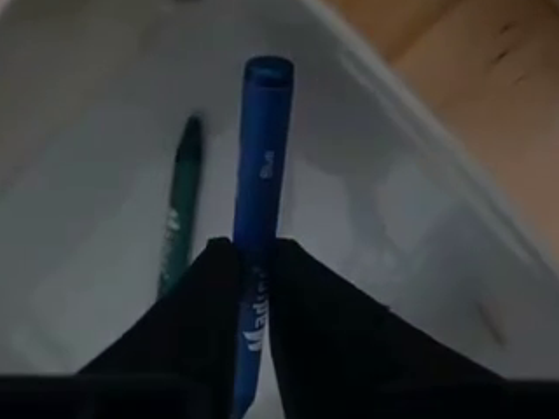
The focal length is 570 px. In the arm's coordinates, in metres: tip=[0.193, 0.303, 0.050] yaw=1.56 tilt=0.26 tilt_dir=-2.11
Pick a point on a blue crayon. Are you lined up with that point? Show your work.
Blue crayon: pixel (262, 154)
Going straight down, the gripper lands at: (291, 194)
Error right in the image ≈ 0.002 m
Error up in the image ≈ 0.025 m
Image right, in the arm's axes = (cos(yaw), sin(yaw)) = (cos(1.56), sin(1.56)) = (0.011, 1.000)
Image up, in the arm's axes = (-sin(yaw), cos(yaw)) = (-1.000, 0.011)
Move = error right · image right + error up · image up = 0.002 · (0.011, 1.000) + 0.025 · (-1.000, 0.011) = (-0.025, 0.002) m
New position = tip + move = (0.193, 0.303) + (-0.025, 0.002) = (0.168, 0.305) m
Distance to move = √((-0.025)² + 0.002²) = 0.025 m
Lined up (within 0.02 m)? 0.025 ≥ 0.02, so no
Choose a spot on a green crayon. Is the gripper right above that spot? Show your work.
Green crayon: pixel (179, 205)
Going straight down, the gripper lands at: (291, 194)
Error right in the image ≈ -0.033 m
Error up in the image ≈ -0.004 m
Image right, in the arm's axes = (cos(yaw), sin(yaw)) = (cos(1.56), sin(1.56)) = (0.011, 1.000)
Image up, in the arm's axes = (-sin(yaw), cos(yaw)) = (-1.000, 0.011)
Move = error right · image right + error up · image up = -0.033 · (0.011, 1.000) + (-0.004) · (-1.000, 0.011) = (0.004, -0.033) m
New position = tip + move = (0.193, 0.303) + (0.004, -0.033) = (0.197, 0.270) m
Distance to move = √(0.004² + (-0.033)²) = 0.033 m
Lined up (within 0.02 m)? 0.033 ≥ 0.02, so no
